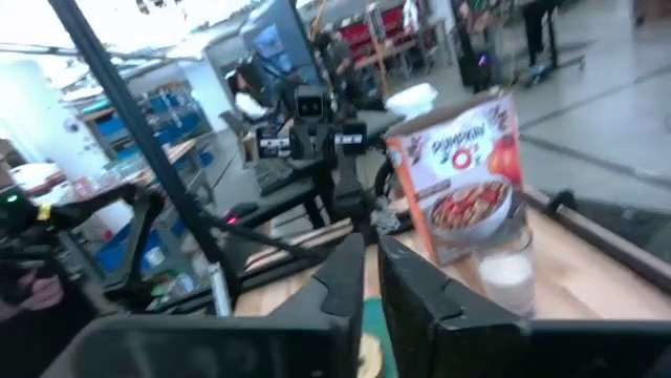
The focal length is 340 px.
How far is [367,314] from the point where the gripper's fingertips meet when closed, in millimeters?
544

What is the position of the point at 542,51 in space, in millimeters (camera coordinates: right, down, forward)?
(3026, -2093, 5027)

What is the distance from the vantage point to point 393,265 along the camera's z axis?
0.089 metres

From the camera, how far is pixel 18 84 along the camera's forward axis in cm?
349.7

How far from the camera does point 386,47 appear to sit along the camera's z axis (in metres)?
5.453

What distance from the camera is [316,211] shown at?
53.83 inches

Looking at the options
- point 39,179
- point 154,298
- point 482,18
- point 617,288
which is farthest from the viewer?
point 482,18

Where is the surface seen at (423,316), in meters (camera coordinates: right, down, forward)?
(0.017, 0.025, 0.069)

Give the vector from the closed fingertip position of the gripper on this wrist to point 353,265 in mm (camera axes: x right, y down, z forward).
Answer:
(-7, -1, -29)

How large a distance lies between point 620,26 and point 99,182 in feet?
23.360

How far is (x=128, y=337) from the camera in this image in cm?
3.5

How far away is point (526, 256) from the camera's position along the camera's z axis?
0.463 metres

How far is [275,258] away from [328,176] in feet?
1.375

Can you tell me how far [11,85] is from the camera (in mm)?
3426

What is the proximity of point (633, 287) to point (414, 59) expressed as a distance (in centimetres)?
566.8

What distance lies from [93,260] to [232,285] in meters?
2.074

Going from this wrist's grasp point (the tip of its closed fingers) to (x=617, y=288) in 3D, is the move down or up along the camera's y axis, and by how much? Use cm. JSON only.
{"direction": "down", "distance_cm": 12.9}

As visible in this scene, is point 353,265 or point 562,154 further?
point 562,154

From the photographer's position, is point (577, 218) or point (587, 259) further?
point (577, 218)

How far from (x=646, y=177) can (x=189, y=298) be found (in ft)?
8.826

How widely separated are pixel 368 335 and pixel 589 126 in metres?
3.422

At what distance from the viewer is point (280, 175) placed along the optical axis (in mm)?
1355

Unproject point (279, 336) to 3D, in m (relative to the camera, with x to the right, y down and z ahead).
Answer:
(-0.006, 0.015, 0.034)

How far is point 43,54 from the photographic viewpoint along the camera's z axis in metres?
3.902

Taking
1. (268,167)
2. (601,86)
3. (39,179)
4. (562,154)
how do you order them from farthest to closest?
(601,86), (562,154), (39,179), (268,167)

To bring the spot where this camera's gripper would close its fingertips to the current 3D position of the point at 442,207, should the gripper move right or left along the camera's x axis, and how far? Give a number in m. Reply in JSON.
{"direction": "right", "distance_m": 0.182}

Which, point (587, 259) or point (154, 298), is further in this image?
point (154, 298)
